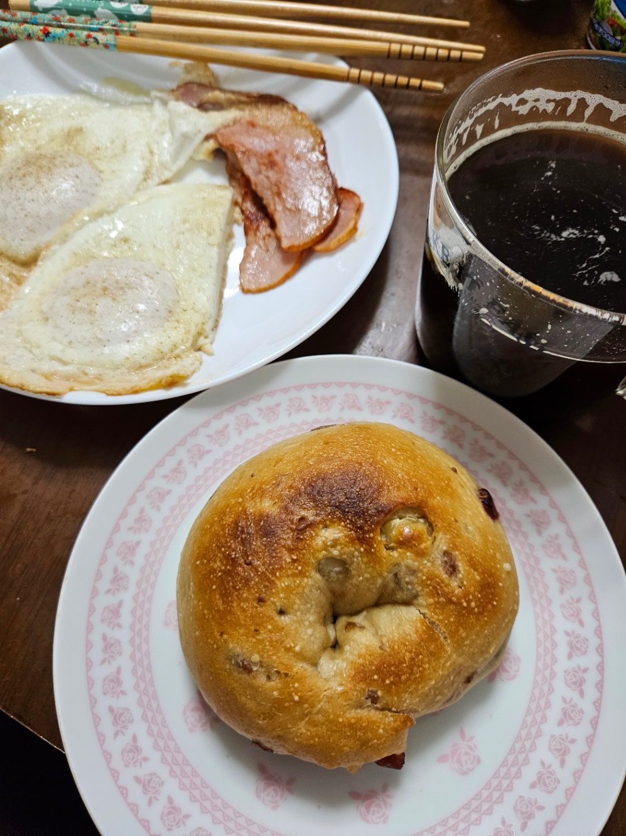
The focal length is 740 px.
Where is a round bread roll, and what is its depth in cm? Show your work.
Pixel: (345, 593)
Opposite edges: (222, 716), (465, 471)
Span in pixels = √((465 − 222)² + (716 − 471)²) = 345 px
True span ≈ 10.0 cm
Depth = focal length × true span ÷ span in pixels = 740 × 10.0 ÷ 345 = 21.4 cm
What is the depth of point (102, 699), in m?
0.230
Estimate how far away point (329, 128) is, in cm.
31.8
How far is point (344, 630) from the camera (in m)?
0.218
